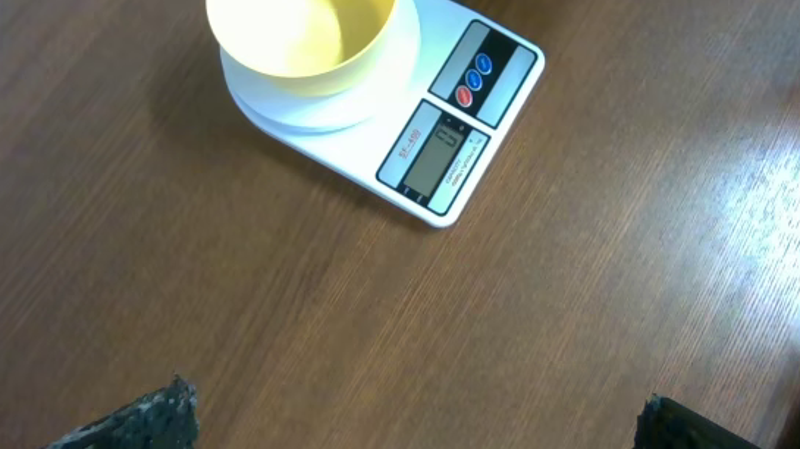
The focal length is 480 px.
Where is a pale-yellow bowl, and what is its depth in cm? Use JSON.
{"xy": [300, 31], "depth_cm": 33.0}
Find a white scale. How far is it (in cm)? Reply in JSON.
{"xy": [408, 132], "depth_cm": 33.1}
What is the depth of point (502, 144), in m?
0.348
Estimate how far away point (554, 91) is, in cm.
35.5
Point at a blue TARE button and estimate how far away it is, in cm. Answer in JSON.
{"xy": [483, 60], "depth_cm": 34.1}
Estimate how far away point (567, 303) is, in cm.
32.3
